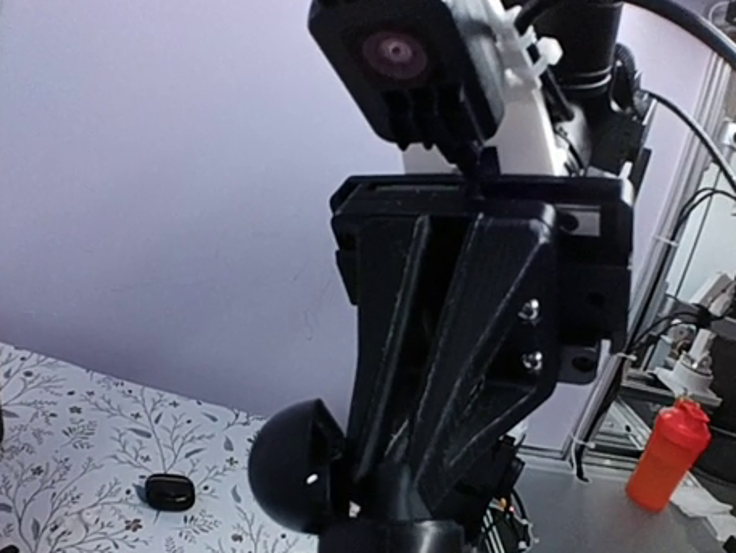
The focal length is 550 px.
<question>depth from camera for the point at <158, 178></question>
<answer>About 68.2 centimetres.</answer>
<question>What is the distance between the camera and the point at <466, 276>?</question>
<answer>Estimated at 14.0 centimetres.</answer>
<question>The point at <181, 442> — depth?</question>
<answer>It's 61.6 centimetres away.</answer>
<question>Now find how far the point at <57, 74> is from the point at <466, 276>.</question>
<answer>Looks like 72.4 centimetres.</answer>
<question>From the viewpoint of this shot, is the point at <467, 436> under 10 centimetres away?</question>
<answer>No</answer>
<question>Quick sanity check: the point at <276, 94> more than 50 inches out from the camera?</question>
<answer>No</answer>
